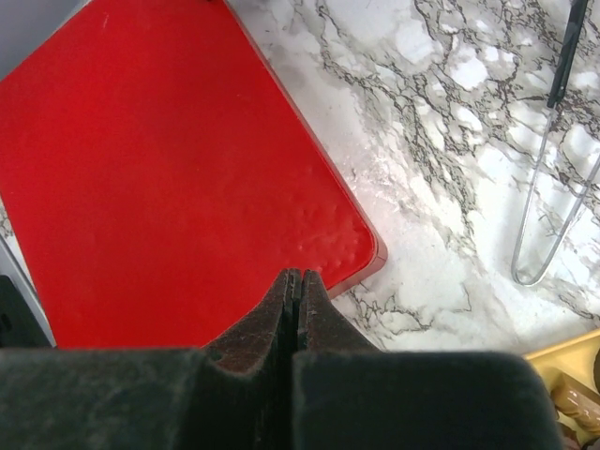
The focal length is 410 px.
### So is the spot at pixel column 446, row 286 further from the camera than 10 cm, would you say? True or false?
true

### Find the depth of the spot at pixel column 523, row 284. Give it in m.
It's 0.237 m away.

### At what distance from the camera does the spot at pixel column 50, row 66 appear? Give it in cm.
Approximately 29.1 cm.

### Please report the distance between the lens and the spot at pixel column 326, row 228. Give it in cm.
Roughly 21.5 cm.

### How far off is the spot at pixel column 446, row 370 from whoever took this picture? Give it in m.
The depth is 0.032 m.

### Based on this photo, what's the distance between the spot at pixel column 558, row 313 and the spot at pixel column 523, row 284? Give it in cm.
My estimate is 2.5 cm.

